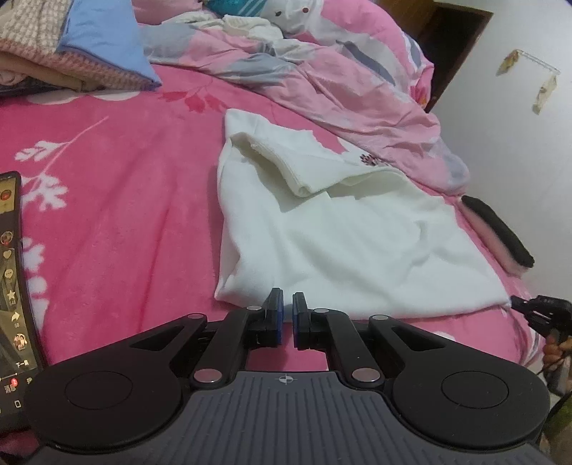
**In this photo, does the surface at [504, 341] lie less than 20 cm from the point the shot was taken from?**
No

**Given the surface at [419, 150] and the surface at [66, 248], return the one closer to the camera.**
The surface at [66, 248]

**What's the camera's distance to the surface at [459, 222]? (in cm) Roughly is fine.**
61 cm

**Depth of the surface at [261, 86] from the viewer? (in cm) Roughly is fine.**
52 cm

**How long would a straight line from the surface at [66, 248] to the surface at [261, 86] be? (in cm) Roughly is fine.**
52 cm

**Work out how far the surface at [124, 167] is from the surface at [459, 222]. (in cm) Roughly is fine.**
73 cm

